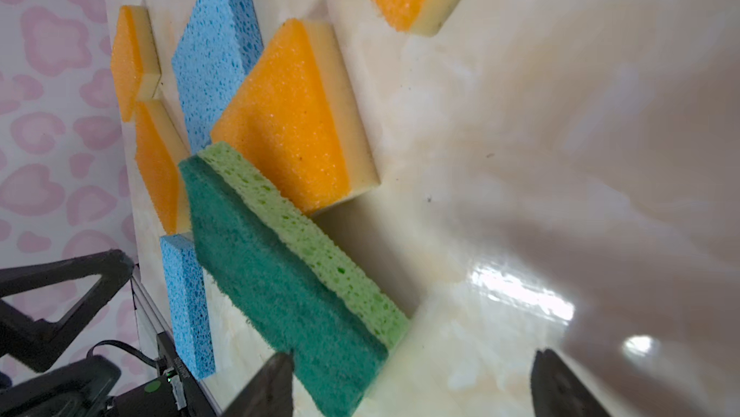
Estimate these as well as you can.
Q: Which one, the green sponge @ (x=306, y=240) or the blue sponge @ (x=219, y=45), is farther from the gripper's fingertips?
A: blue sponge
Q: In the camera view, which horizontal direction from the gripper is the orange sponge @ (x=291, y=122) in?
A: left
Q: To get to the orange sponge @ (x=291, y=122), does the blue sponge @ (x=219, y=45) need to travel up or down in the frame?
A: down
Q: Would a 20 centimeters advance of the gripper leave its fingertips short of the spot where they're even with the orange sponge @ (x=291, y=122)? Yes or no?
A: No.
